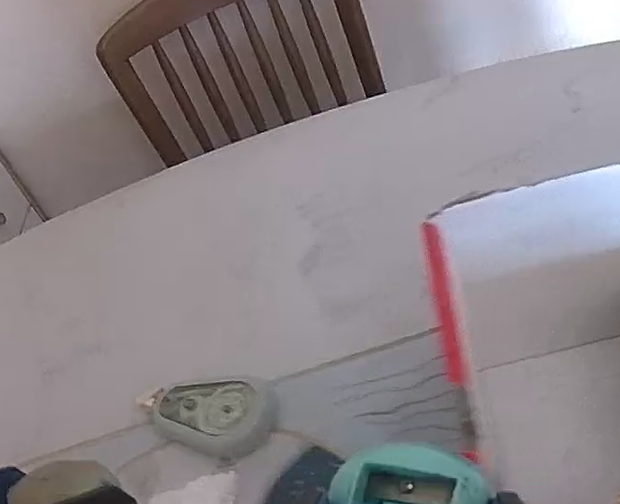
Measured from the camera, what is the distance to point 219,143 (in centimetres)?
129.7

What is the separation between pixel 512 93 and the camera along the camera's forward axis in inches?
21.47

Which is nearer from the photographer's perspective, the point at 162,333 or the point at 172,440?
the point at 172,440

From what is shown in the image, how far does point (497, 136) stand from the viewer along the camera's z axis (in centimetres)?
50.9

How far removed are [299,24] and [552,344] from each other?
0.96m

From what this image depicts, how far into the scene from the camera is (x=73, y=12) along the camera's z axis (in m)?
1.18

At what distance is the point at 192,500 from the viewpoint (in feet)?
1.18

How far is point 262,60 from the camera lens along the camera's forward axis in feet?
3.99

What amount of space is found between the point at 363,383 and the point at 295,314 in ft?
0.27

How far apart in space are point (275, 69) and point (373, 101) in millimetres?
668

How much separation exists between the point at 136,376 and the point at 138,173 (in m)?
1.00

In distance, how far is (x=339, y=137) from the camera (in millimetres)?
585

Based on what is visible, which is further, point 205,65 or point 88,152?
point 88,152

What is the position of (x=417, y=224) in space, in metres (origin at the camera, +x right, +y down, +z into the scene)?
(0.073, -0.019, 0.468)

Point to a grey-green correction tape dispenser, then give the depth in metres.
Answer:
(215, 415), 0.391 metres

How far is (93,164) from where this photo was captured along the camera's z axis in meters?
1.38

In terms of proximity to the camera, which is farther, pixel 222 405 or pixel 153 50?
pixel 153 50

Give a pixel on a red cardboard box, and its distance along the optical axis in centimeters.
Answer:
[446,307], 26.0 centimeters

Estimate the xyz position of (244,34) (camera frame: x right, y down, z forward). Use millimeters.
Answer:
(-124, -388, 1196)
